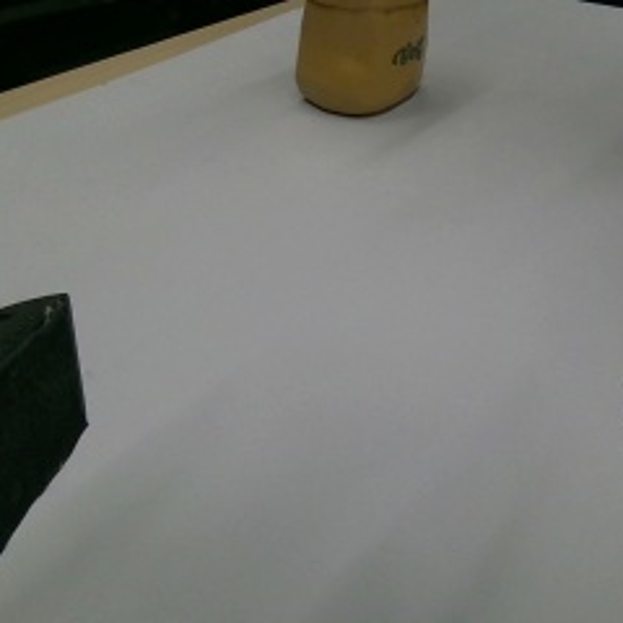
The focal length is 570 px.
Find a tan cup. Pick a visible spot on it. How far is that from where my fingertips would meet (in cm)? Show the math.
Where the fingertips would meet: at (367, 321), depth ~ 11.2 cm
Tan cup: at (364, 35), depth ~ 31.2 cm
Ahead = object depth - fingertip depth = 31.2 - 11.2 = 20.0 cm
Right of the fingertips ~ 1.7 cm
Down from the fingertips ~ -15.6 cm
Straight-line distance = sqrt(ahead**2 + right**2 + down**2) = sqrt(20.0**2 + 1.7**2 + (-15.6)**2) = 25.4 cm
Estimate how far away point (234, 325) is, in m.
0.213
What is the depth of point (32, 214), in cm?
27.2
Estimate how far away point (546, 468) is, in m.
0.167
